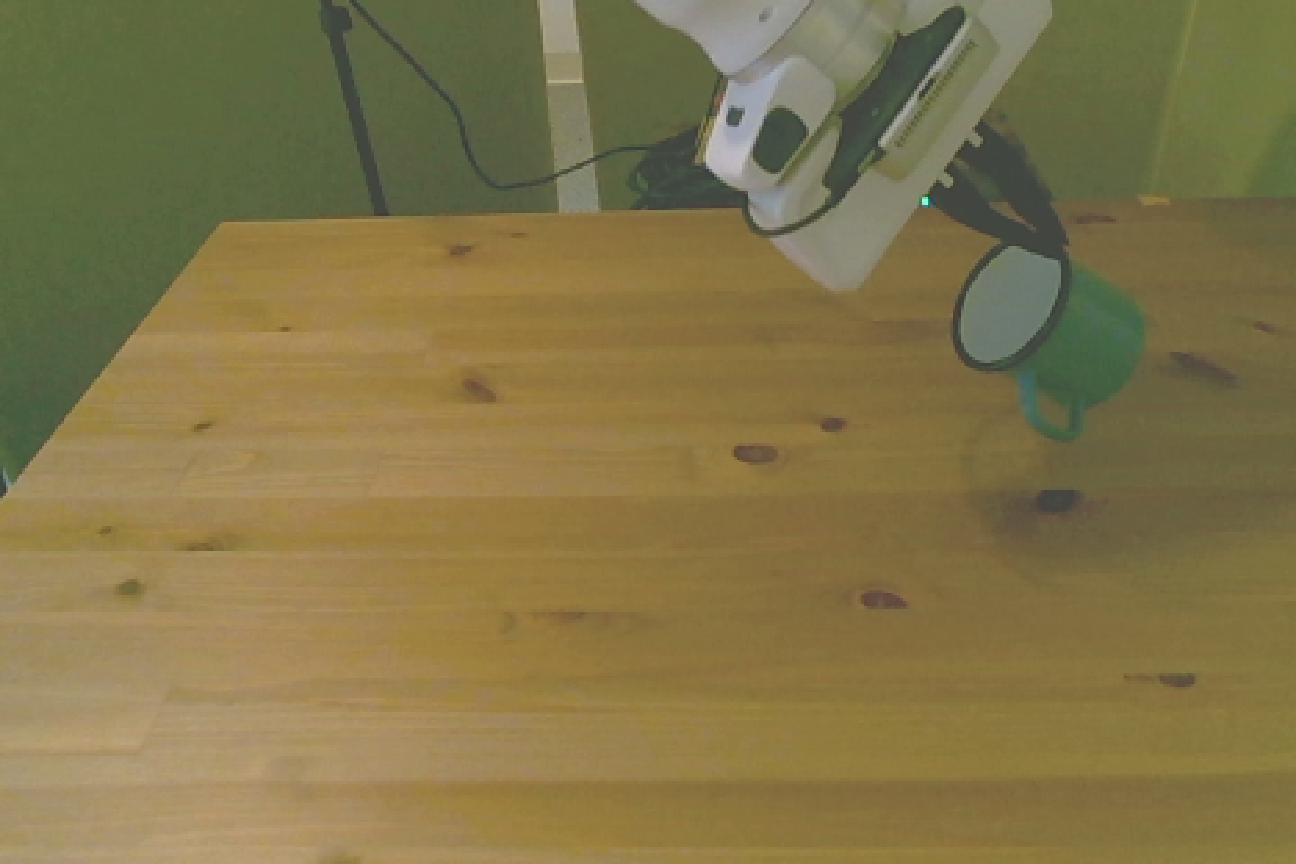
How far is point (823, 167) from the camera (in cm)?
56.3
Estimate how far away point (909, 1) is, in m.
0.554
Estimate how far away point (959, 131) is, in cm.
57.8
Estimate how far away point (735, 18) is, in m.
0.517
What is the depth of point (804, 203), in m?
0.562
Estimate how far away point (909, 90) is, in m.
0.567
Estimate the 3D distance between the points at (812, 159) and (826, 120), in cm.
2.1
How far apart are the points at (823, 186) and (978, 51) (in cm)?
11.0
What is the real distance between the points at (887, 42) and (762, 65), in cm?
6.9
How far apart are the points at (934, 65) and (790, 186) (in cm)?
10.2
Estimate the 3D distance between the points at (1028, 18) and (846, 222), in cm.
14.7
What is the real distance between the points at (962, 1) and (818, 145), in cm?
11.1
